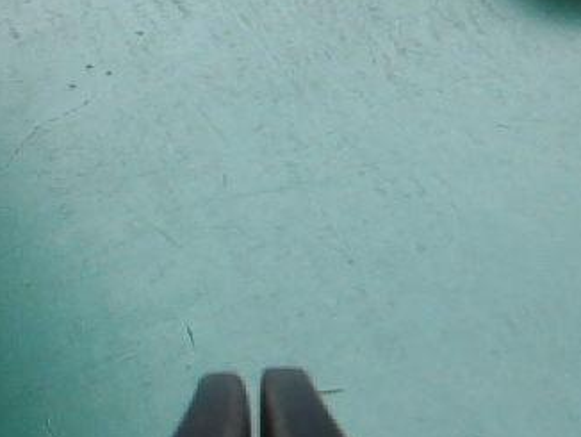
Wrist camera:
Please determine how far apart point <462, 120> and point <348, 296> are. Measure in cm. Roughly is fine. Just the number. 10
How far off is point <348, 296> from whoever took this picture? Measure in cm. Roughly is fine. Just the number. 31
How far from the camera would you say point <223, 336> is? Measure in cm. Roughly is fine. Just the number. 30
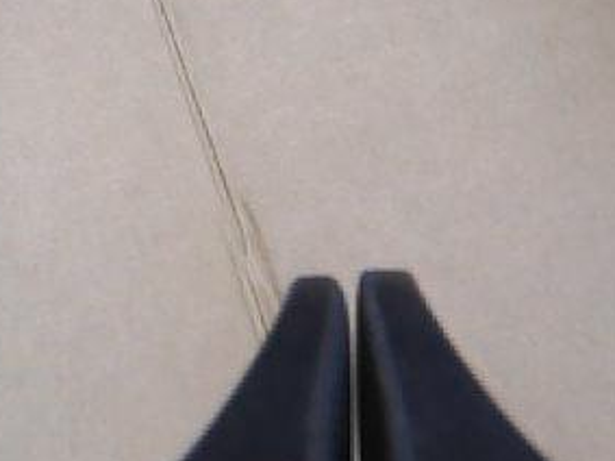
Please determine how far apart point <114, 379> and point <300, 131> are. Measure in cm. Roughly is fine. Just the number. 9
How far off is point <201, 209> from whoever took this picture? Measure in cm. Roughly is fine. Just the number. 30
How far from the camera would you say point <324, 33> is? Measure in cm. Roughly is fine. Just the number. 33
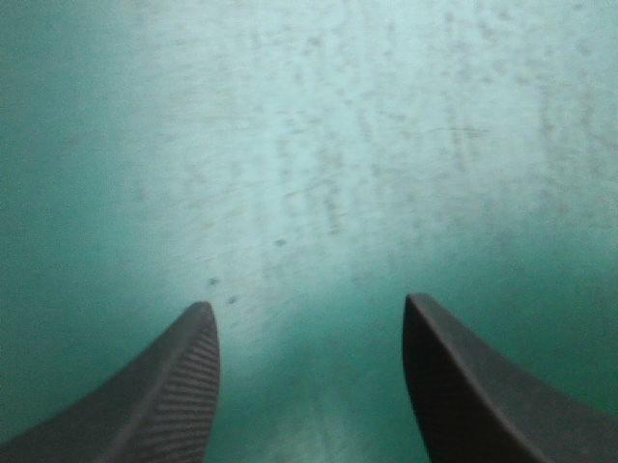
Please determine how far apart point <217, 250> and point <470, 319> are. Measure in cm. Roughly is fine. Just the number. 11
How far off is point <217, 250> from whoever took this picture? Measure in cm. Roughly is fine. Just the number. 19
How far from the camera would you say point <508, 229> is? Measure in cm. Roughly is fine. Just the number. 22
